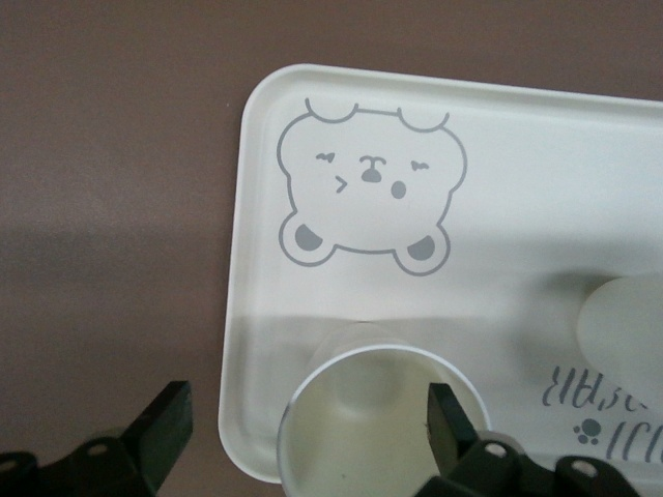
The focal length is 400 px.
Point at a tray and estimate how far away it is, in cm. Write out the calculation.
Position in the image: (454, 214)
Edge pixels: (230, 271), (601, 284)
Size in the image = sqrt((601 - 230)^2 + (284 - 271)^2) = 371 px
True size: about 20.6 cm
Depth = focal length * true size / size in the image = 400 * 20.6 / 371 = 22.2 cm
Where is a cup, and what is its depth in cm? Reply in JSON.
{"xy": [353, 430], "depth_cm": 20.8}
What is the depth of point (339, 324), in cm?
22.1
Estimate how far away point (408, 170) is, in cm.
21.8
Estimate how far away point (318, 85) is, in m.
0.21
